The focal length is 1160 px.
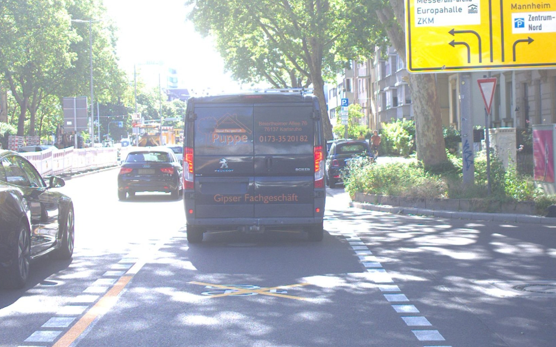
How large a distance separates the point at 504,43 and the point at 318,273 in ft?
40.0

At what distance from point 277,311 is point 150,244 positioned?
6702 millimetres

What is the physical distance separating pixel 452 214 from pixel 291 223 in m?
7.74

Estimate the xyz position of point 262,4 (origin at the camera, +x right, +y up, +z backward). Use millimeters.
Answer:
(-782, 8391, -57821)

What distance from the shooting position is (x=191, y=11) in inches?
2420

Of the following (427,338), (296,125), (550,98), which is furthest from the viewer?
(550,98)

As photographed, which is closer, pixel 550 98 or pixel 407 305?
pixel 407 305

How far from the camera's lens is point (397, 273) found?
1322 centimetres

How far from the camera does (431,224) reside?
66.9 ft

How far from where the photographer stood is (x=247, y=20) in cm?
6245

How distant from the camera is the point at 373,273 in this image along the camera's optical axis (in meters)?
13.3

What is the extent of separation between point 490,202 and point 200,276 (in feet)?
35.9

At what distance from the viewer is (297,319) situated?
999 centimetres

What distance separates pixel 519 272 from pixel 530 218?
8.39m

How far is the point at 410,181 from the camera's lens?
1058 inches

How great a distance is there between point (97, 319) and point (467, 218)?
1357cm

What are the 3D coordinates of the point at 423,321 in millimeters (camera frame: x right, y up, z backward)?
(1251, -1260, -9931)

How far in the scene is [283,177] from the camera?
15848mm

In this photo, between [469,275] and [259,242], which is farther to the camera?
[259,242]

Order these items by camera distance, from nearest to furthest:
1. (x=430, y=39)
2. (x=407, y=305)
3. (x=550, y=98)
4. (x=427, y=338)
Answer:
(x=427, y=338) → (x=407, y=305) → (x=430, y=39) → (x=550, y=98)

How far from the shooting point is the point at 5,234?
35.4 ft

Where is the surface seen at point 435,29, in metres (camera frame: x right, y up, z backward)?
(3.31, 3.02, -24.28)

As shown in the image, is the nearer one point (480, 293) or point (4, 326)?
point (4, 326)
